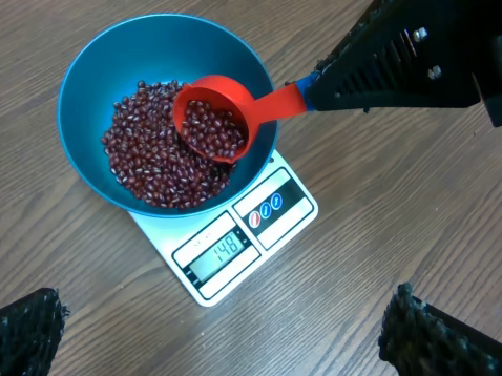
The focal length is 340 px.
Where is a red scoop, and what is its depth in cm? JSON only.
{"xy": [220, 90], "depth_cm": 22.1}
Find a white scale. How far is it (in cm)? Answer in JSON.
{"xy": [217, 244], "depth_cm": 32.2}
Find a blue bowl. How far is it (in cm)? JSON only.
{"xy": [161, 46], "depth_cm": 30.2}
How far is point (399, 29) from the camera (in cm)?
15.1
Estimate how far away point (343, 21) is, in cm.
42.3
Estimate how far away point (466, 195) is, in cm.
38.7
